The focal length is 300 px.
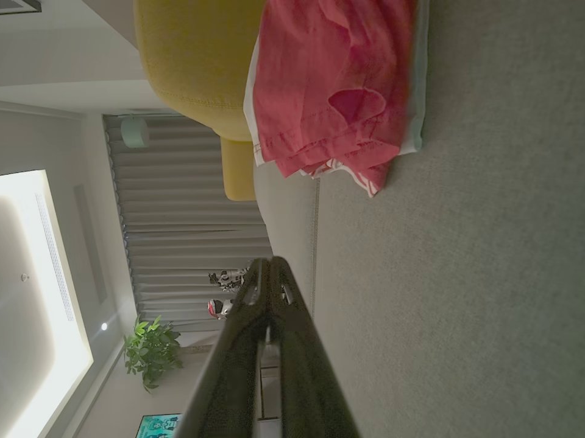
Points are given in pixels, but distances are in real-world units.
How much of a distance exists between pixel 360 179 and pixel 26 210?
3.243 m

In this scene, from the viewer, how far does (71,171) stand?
3.202 metres

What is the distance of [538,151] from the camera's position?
0.411 feet

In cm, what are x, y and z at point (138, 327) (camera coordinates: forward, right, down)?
(349.0, -192.1, 135.1)

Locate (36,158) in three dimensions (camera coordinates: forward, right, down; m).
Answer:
(2.661, -2.423, -0.586)

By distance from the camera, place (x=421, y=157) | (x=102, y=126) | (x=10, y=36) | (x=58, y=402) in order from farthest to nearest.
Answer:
1. (x=102, y=126)
2. (x=58, y=402)
3. (x=10, y=36)
4. (x=421, y=157)

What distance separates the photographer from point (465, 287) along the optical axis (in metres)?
0.161

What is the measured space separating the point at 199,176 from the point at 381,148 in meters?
3.805

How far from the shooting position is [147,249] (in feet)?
12.797

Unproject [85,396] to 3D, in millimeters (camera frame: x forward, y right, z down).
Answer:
(2945, -2289, 1967)

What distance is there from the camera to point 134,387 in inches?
122.76

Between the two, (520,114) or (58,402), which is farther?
(58,402)

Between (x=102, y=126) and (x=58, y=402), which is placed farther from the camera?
(x=102, y=126)

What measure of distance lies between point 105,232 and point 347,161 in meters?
4.267

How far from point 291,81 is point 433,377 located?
22.4 centimetres

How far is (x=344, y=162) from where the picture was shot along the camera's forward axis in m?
0.236

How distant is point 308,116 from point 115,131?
406.3 centimetres

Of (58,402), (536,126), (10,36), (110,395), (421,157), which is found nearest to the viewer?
(536,126)

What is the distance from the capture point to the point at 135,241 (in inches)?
151.70

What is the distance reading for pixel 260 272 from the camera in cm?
9.2

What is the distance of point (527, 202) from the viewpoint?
0.426ft

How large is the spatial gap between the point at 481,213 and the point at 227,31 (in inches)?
19.95

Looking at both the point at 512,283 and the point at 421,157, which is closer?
the point at 512,283
